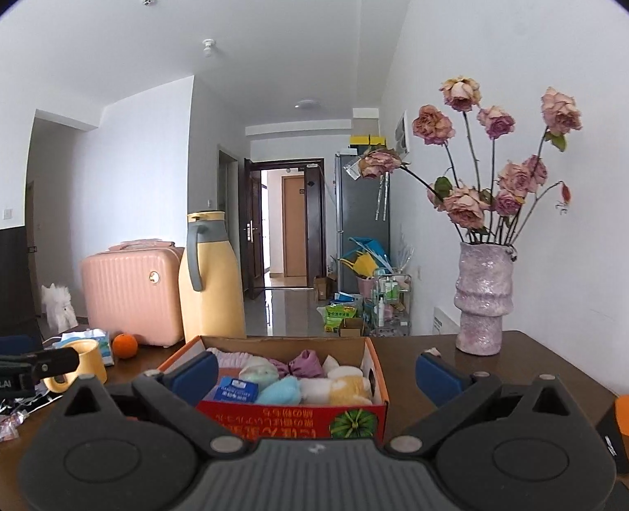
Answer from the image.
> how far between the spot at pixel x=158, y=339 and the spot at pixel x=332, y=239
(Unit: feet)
Roughly 13.6 feet.
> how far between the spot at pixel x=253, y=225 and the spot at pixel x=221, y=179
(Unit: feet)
Roughly 3.4 feet.
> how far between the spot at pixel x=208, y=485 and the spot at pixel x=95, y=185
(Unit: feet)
Roughly 12.6 feet.
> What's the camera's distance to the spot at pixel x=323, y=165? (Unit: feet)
Roughly 15.6 feet.
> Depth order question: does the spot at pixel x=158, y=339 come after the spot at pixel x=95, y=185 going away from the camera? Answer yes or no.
No.
